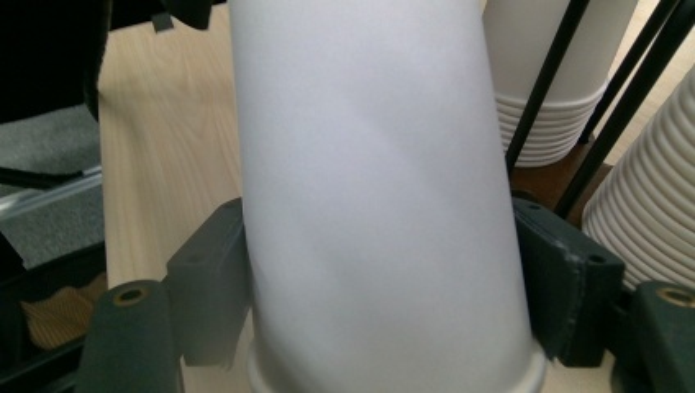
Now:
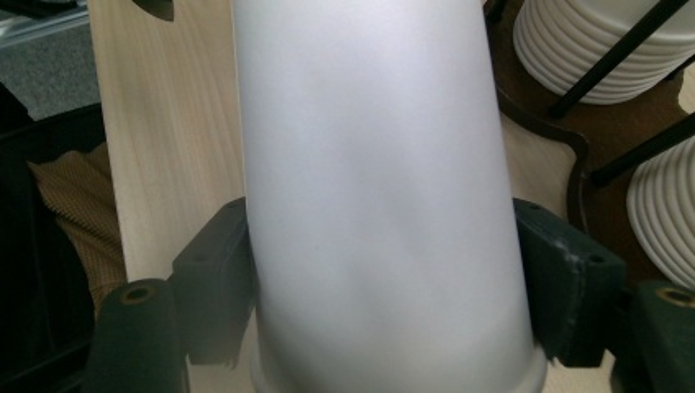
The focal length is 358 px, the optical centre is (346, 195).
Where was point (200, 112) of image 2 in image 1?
[195, 219]
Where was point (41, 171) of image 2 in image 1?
[33, 308]
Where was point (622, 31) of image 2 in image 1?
[523, 105]
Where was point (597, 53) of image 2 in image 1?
[513, 124]
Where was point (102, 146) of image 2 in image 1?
[96, 281]
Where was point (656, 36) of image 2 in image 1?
[551, 106]
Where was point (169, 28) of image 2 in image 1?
[169, 159]
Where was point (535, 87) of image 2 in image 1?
hidden
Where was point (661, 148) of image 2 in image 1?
[584, 180]
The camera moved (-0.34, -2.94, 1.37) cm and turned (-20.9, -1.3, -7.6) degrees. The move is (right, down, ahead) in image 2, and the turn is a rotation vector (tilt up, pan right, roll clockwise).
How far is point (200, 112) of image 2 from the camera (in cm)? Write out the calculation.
In image 1: (195, 219)
Lens distortion: small
With the camera's turn undone = (195, 219) rotated by (20.9, 1.3, 7.6) degrees = (204, 65)
Parallax in y = 65 - 112 = -47 px
Pixels from centre = 65 - 195 = -130 px
Depth = (focal length * move down - pixels from centre * move ahead) / parallax = (358 * (-2.94) - (-130) * 1.37) / (-47) = (-1052.52 - (-178.1)) / (-47) = -874.42 / (-47) = 18.6 cm
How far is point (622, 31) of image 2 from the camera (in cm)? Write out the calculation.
In image 1: (523, 105)
Lens distortion: small
With the camera's turn undone = (523, 105) rotated by (20.9, 1.3, 7.6) degrees = (586, -26)
Parallax in y = -26 - 31 = -57 px
Pixels from centre = -26 - 195 = -221 px
Depth = (focal length * move down - pixels from centre * move ahead) / parallax = (358 * (-2.94) - (-221) * 1.37) / (-57) = (-1052.52 - (-302.77)) / (-57) = -749.75 / (-57) = 13.2 cm
